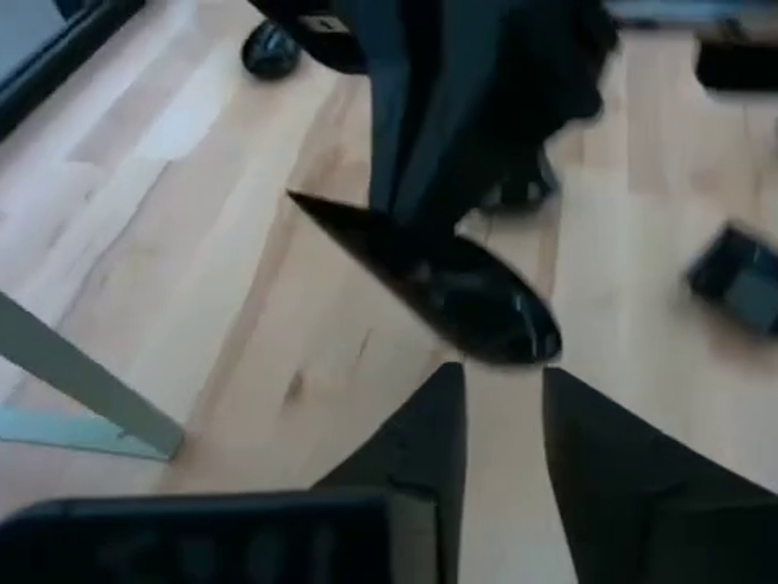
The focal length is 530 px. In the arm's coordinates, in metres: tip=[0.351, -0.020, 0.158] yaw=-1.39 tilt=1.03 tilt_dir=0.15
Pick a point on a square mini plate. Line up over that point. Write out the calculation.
Square mini plate: pixel (751, 278)
Spot straight below the gripper: (473, 559)
Offset right in the image ≈ 0.163 m
Offset up in the image ≈ 0.145 m
Image right, in the arm's axes = (cos(yaw), sin(yaw)) = (cos(-1.39), sin(-1.39)) = (0.180, -0.984)
Image up, in the arm's axes = (-sin(yaw), cos(yaw)) = (0.984, 0.180)
Move = offset right × image right + offset up × image up = 0.163 × (0.180, -0.984) + 0.145 × (0.984, 0.180) = (0.172, -0.134) m
New position = tip + move = (0.351, -0.020) + (0.172, -0.134) = (0.523, -0.154) m
Distance to move = √(0.172² + (-0.134)²) = 0.218 m
Lined up already (within 0.02 m)? 0.218 ≥ 0.02, so no
